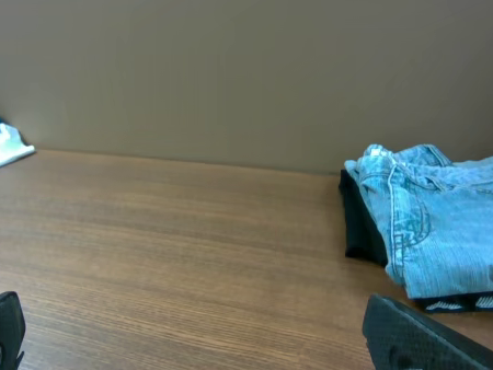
To grasp the jeans at <463, 214>, the jaws have to slide right.
The forward distance from the fingertips along the gripper's axis to the jeans at <463, 214> is 24.3 centimetres.
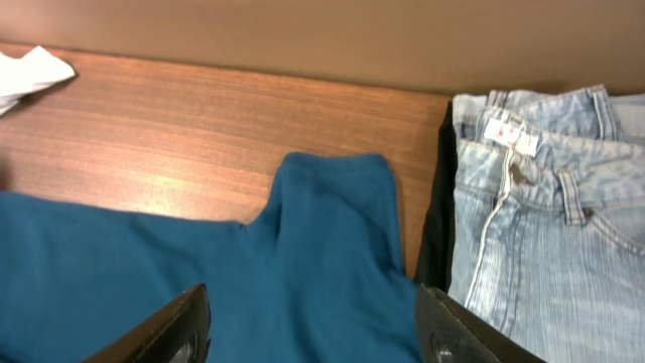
To grasp the jeans at <549, 257>, the jaws have to slide right.
The forward distance from the fingertips along the gripper's axis to the jeans at <549, 257> is 13.3 centimetres.
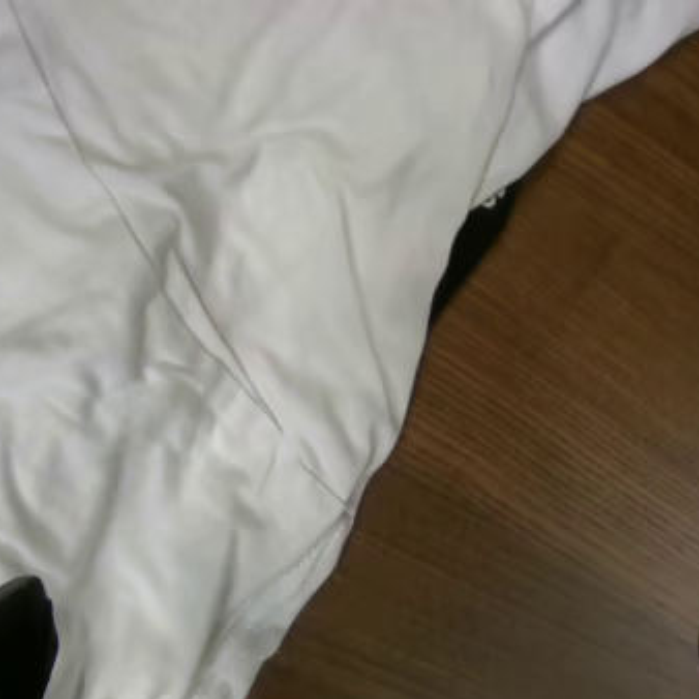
To grasp the white garment at <96, 209>, the jaws have to slide left.
The forward distance from the fingertips along the gripper's axis to the white garment at <96, 209> is 9.5 centimetres.
